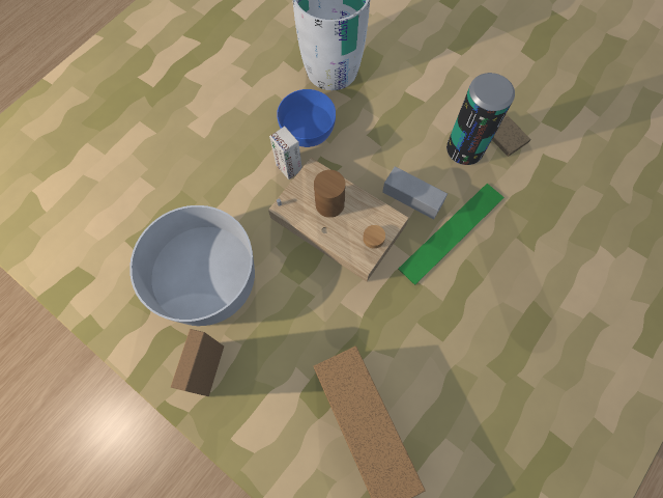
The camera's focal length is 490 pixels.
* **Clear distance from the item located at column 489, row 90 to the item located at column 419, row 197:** 63 mm
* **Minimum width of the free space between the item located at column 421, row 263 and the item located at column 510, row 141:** 55 mm
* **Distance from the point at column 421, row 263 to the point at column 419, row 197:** 85 mm
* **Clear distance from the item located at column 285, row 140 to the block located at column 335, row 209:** 8 mm
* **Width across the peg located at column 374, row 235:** 28 mm
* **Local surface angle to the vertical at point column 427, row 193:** 90°
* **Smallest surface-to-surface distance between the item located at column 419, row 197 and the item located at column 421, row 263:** 14 mm
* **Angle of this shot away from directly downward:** 20°
